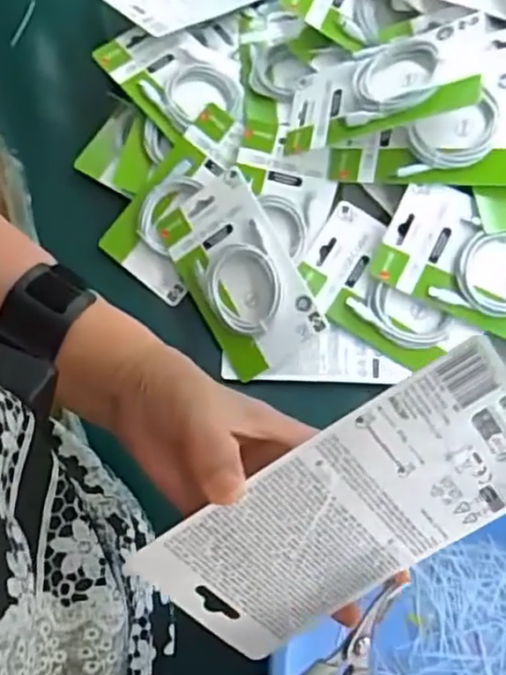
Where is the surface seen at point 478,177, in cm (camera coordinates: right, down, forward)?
(20.1, -14.2, 60.2)

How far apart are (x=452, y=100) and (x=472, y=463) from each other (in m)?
0.378

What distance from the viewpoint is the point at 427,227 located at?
2.037 feet

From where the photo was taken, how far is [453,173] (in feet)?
1.986

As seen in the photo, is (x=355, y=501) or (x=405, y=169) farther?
(x=405, y=169)

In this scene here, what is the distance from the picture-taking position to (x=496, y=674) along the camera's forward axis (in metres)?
0.554

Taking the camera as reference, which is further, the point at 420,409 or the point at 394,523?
the point at 394,523

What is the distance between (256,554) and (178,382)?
3.47 inches

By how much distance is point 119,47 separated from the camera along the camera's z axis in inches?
27.84

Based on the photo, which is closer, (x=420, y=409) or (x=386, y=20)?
(x=420, y=409)

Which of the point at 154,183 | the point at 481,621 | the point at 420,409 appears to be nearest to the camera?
the point at 420,409

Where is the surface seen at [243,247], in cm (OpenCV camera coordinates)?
(-0.8, -8.2, 61.9)

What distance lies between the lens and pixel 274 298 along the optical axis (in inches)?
24.13

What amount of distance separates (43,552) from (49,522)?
0.042ft

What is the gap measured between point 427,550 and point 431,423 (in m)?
0.079

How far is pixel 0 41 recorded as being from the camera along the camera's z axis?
30.72 inches

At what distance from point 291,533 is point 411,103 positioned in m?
0.426

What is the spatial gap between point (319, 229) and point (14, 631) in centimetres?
49.9

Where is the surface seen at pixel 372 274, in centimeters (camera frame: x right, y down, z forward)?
(11.3, -5.9, 63.4)

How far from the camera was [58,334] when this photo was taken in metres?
0.343

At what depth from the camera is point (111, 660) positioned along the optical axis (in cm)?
28.8

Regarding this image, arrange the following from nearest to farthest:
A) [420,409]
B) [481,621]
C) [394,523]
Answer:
[420,409] → [394,523] → [481,621]

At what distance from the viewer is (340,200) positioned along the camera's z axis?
0.649m
